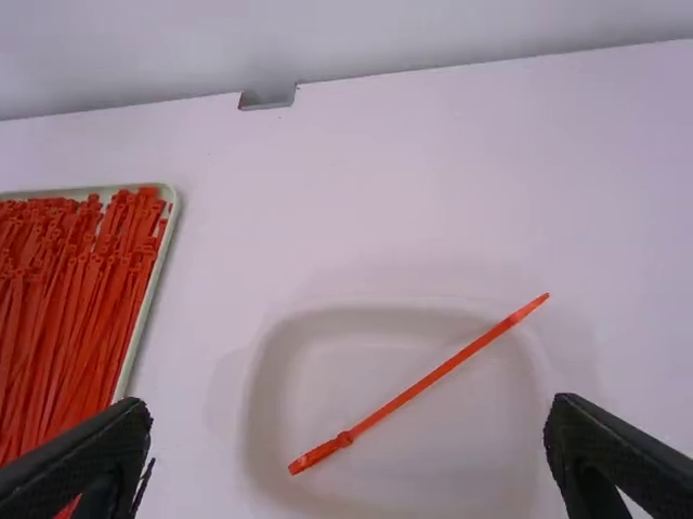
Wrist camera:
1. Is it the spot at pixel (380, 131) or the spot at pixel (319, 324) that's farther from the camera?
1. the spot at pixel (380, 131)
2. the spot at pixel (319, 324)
1
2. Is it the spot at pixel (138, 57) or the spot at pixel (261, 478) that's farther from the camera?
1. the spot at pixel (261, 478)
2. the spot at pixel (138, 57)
2
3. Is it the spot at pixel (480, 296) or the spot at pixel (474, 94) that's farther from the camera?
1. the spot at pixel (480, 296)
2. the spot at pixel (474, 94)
2
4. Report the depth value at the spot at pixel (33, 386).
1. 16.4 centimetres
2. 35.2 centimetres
2
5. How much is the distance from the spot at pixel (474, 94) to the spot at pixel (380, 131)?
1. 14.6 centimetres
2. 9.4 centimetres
2
